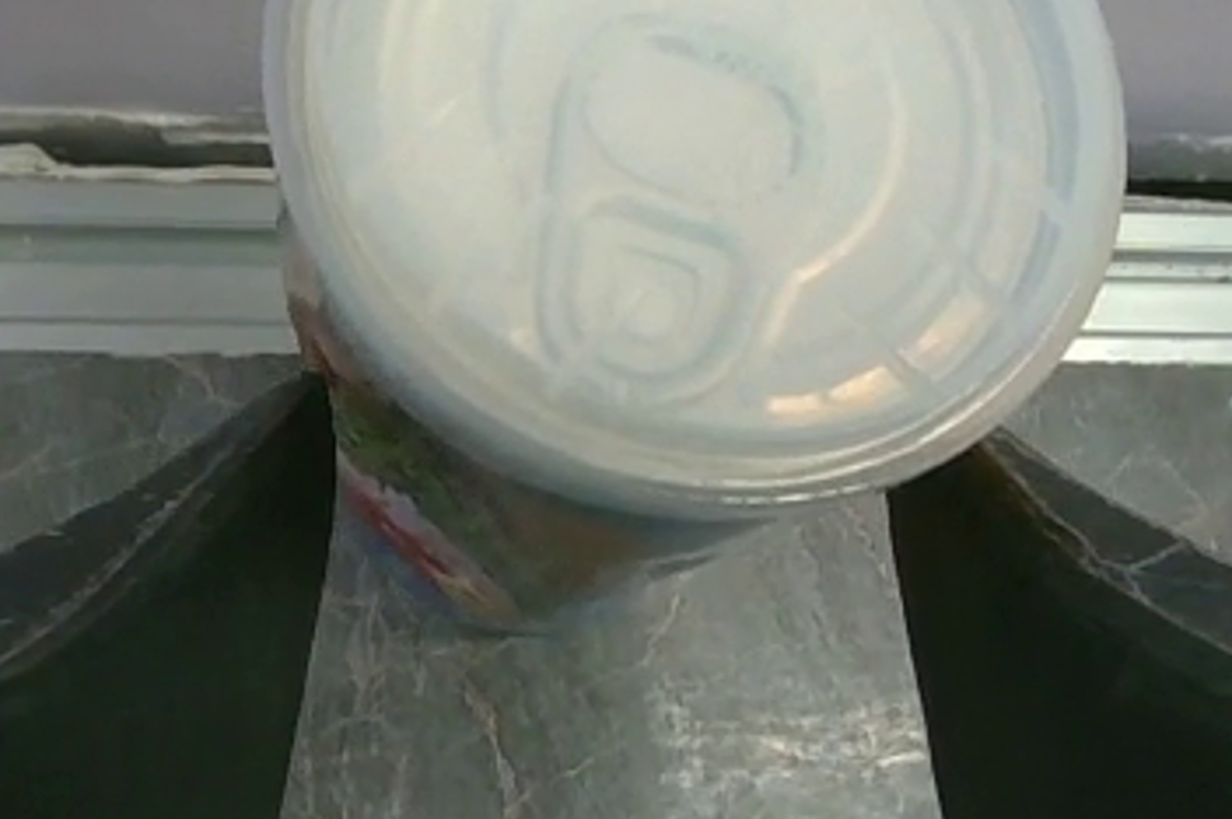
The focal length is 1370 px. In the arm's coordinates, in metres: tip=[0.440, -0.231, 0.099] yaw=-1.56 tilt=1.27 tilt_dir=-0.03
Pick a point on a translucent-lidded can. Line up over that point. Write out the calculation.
Translucent-lidded can: pixel (698, 92)
Going straight down, the gripper lands at: (606, 428)
Offset right in the picture ~ -0.002 m
Offset up in the picture ~ 0.006 m
Picture right, in the arm's axes = (cos(yaw), sin(yaw)) = (cos(-1.56), sin(-1.56)) = (0.011, -1.000)
Picture up, in the arm's axes = (-sin(yaw), cos(yaw)) = (1.000, 0.011)
Move = offset right * picture right + offset up * picture up = -0.002 * (0.011, -1.000) + 0.006 * (1.000, 0.011) = (0.006, 0.002) m
New position = tip + move = (0.440, -0.231) + (0.006, 0.002) = (0.446, -0.229) m
Distance to move = sqrt(0.006**2 + 0.002**2) = 0.006 m
Lined up before the move (within 0.02 m)? 0.006 < 0.02, so yes
